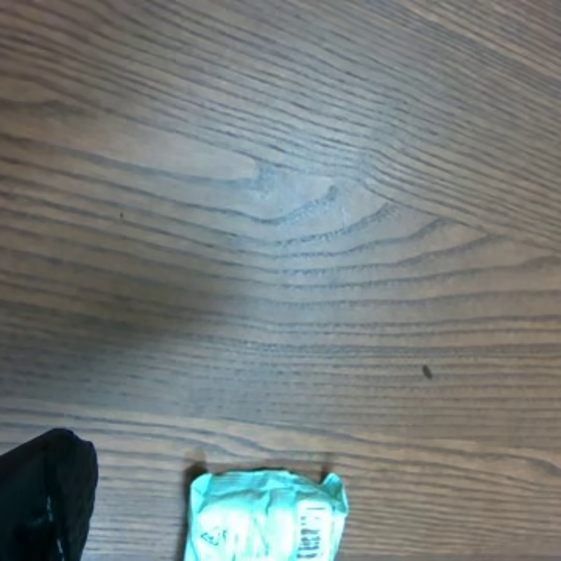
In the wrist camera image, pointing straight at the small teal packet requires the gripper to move down.
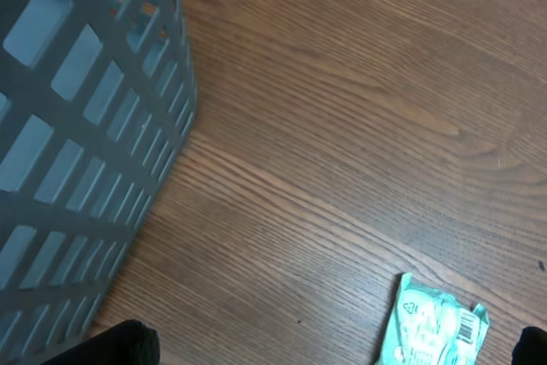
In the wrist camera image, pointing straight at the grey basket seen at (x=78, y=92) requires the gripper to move up.
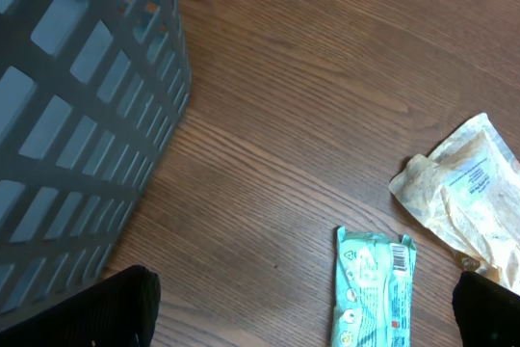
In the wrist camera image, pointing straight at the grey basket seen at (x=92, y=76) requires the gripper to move up.
